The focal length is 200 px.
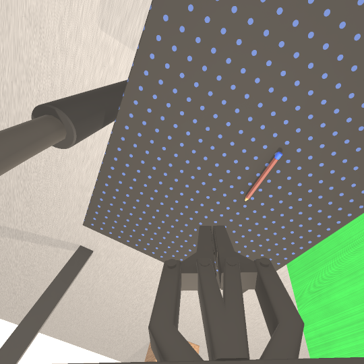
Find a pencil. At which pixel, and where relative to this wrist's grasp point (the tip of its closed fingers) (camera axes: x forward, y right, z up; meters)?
(264, 175), offset (0.263, 0.143, 0.044)

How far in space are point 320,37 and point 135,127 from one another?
32.5 centimetres

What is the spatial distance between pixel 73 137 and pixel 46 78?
0.929 metres

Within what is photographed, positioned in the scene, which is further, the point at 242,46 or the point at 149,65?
the point at 149,65

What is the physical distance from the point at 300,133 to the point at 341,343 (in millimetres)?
650

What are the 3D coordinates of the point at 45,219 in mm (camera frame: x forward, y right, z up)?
(1751, -1105, -306)

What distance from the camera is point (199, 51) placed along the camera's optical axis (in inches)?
12.18

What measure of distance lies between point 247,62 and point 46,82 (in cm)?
117.6

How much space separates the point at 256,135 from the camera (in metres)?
0.359

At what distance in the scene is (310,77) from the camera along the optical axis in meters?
0.294

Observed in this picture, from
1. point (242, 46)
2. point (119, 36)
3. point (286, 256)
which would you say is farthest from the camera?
point (119, 36)

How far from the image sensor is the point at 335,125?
321mm

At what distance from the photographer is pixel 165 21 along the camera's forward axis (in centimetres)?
29.9

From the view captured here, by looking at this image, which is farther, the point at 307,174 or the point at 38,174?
the point at 38,174

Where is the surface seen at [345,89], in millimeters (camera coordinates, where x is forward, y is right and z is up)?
(292, 250, 142)

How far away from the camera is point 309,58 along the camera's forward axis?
282 mm

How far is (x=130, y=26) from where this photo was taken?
2.894 ft

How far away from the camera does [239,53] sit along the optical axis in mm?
299
